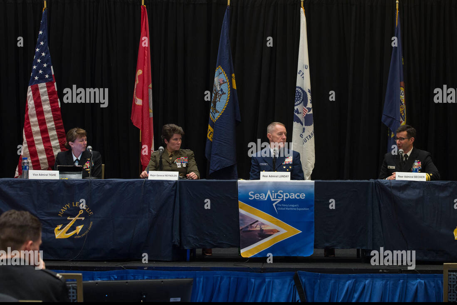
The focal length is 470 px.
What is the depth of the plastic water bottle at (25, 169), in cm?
526.8
